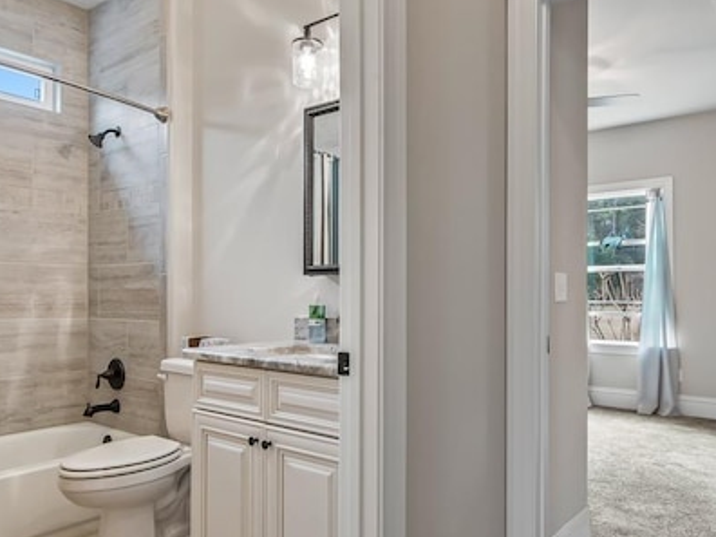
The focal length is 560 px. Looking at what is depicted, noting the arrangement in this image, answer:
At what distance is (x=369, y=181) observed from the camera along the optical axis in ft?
4.39

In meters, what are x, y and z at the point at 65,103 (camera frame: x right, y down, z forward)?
(-1.71, -0.96, 3.49)

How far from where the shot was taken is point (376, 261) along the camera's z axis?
1.33 metres

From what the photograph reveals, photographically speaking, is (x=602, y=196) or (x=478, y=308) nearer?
(x=478, y=308)

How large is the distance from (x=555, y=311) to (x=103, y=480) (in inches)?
71.7

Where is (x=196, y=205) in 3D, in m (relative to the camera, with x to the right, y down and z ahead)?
(-0.84, -0.33, 3.05)

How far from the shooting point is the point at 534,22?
1.77m

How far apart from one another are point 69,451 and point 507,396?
262 cm

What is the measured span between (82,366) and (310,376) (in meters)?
2.32

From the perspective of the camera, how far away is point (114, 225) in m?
3.35

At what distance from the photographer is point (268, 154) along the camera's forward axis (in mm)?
2663

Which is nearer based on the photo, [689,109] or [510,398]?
[510,398]

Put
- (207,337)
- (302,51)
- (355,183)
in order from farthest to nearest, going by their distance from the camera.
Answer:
(207,337), (302,51), (355,183)

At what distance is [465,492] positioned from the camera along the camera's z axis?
5.24 ft

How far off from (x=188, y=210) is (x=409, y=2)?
6.28ft

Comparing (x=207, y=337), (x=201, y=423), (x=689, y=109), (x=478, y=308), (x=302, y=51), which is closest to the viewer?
(x=478, y=308)

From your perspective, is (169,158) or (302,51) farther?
(169,158)

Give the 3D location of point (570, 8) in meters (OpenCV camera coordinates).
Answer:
(0.87, -1.05, 2.26)

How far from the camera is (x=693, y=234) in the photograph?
4.77m

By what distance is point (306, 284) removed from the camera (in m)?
2.47

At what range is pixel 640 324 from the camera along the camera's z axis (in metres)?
5.02

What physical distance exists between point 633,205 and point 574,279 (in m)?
3.52

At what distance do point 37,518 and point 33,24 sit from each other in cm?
265
